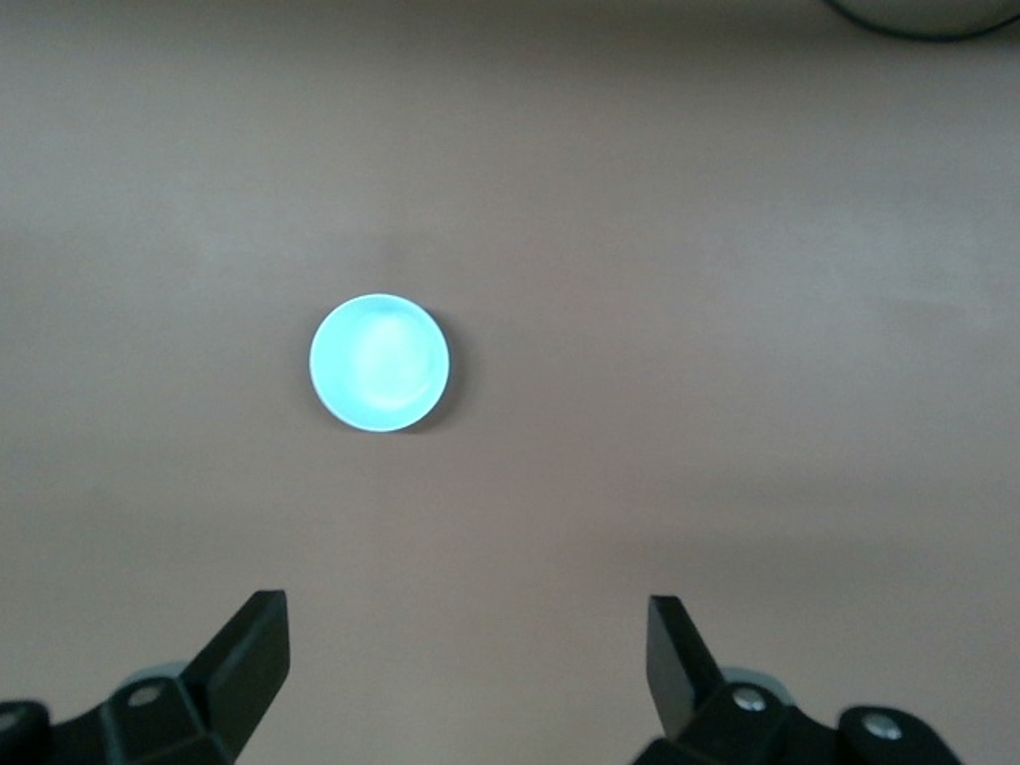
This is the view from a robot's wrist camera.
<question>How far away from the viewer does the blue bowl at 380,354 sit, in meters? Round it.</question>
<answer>Close to 0.57 m.</answer>
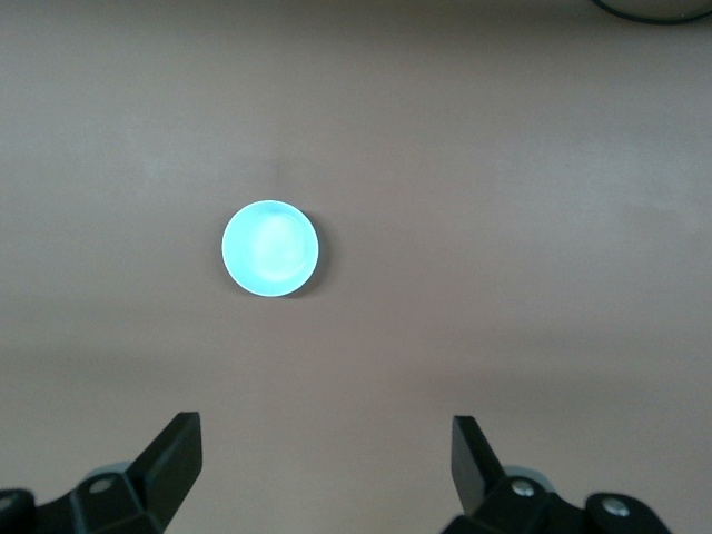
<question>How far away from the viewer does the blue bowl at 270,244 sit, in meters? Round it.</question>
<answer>Close to 0.57 m.</answer>
